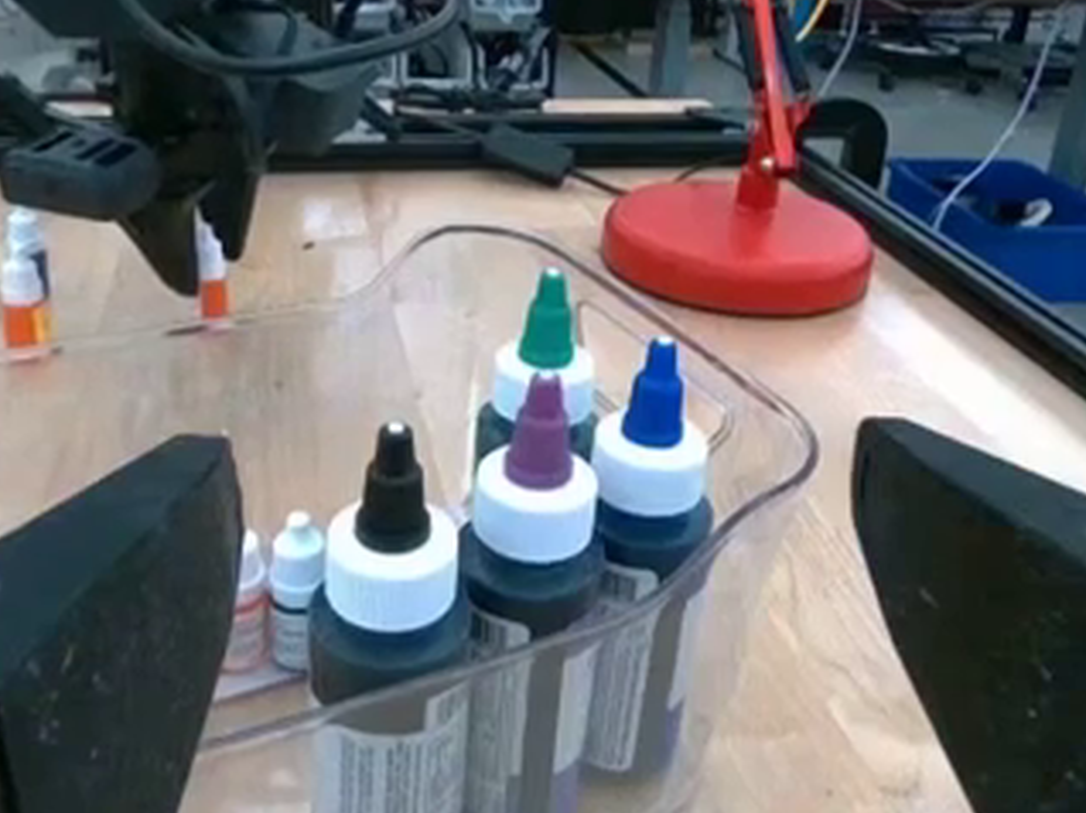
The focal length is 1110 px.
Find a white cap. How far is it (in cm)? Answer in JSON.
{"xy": [391, 589], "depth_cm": 22.1}
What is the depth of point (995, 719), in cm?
8.3
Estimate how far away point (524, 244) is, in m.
0.64
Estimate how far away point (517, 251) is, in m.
0.64
